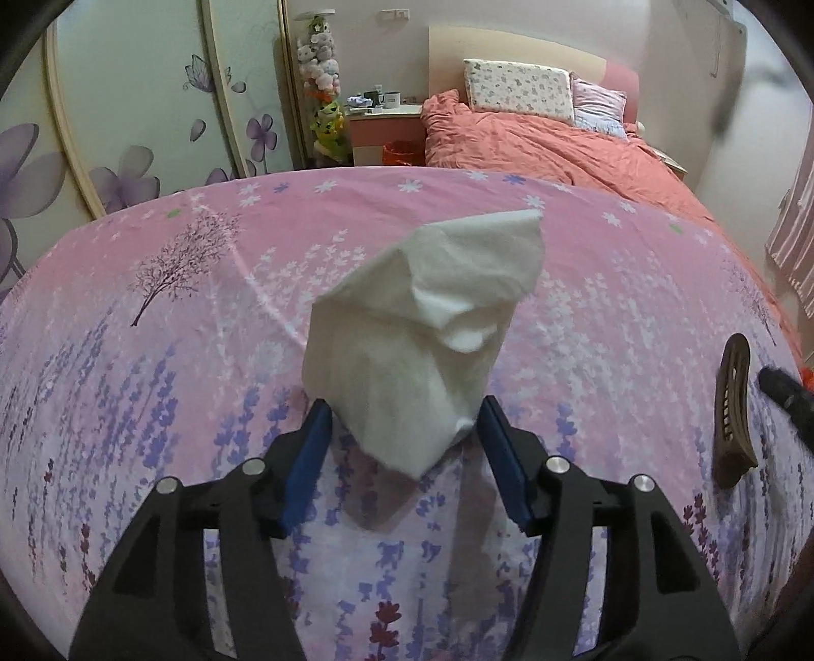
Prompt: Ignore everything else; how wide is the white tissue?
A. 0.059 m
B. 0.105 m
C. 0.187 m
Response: A

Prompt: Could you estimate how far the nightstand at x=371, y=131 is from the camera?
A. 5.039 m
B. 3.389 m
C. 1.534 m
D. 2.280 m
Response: C

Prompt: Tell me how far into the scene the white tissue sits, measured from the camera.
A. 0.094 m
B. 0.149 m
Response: A

